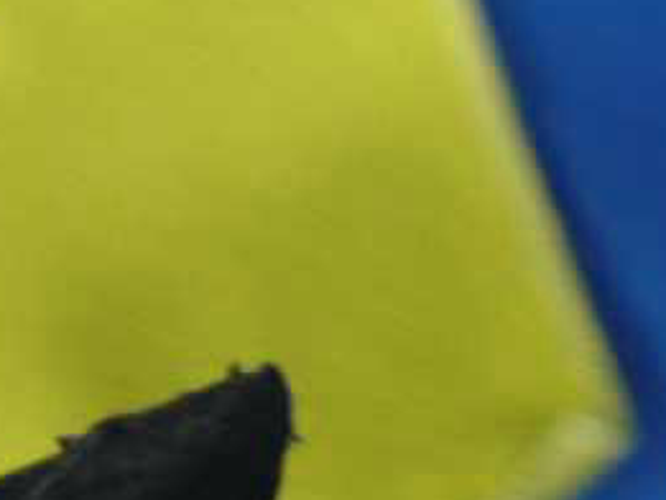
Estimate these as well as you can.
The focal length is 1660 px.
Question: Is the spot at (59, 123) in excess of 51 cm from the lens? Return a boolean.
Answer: False

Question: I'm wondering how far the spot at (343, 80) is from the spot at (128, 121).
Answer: 4.3 cm

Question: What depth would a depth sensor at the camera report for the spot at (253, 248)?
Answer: 31.6 cm

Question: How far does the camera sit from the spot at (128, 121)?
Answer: 32.7 cm

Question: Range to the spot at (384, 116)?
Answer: 32.6 cm

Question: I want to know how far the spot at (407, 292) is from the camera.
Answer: 31.2 cm

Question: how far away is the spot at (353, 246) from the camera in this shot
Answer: 31.6 cm

